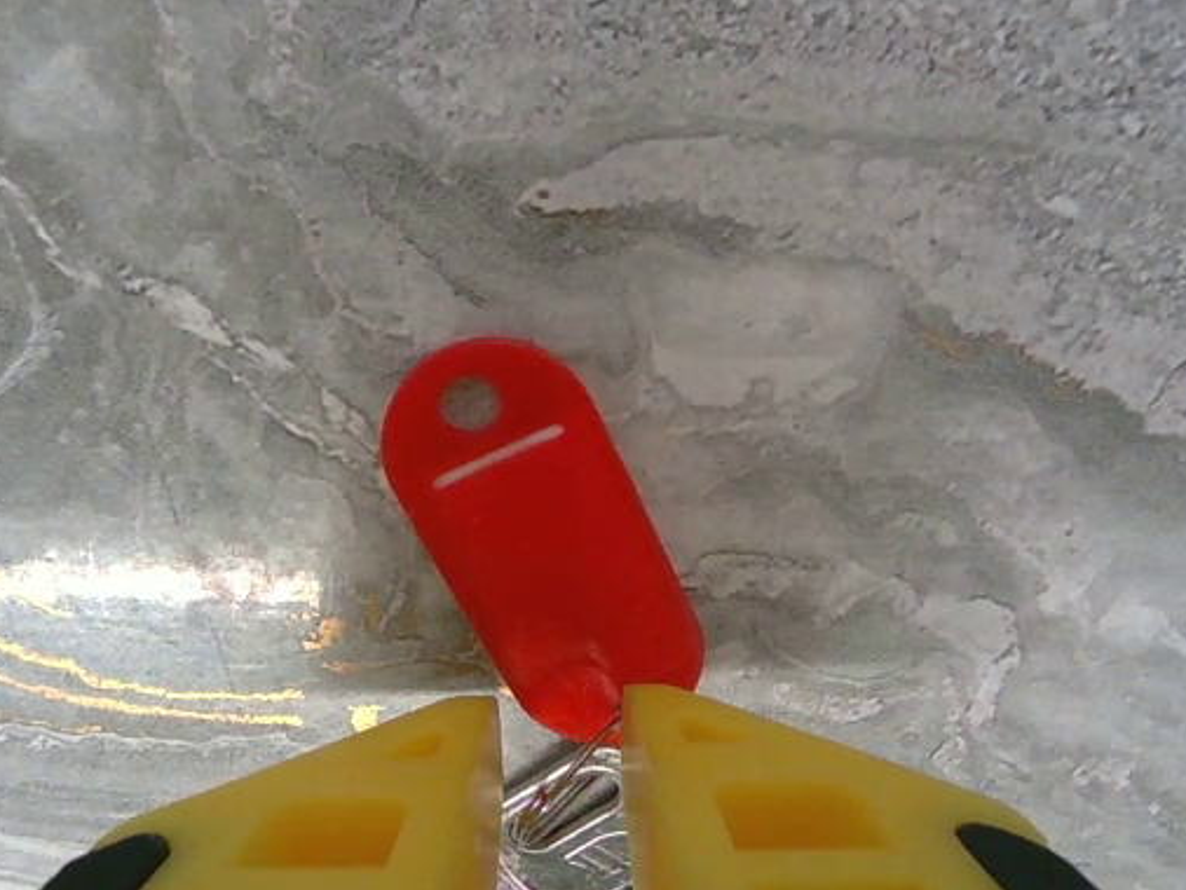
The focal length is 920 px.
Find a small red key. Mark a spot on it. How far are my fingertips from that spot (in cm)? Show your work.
Where the fingertips would meet: pixel (561, 733), depth ≈ 9.3 cm
Small red key: pixel (526, 509), depth ≈ 8.9 cm
Ahead = object depth − fingertip depth = 8.9 − 9.3 = -0.4 cm
Right of the fingertips ≈ -0.4 cm
Down from the fingertips ≈ -2.4 cm
Straight-line distance = √(ahead² + right² + down²) = √((-0.4)² + (-0.4)² + (-2.4)²) = 2.5 cm
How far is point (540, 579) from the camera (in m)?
0.092
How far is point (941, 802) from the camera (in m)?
0.066
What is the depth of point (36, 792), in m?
0.104
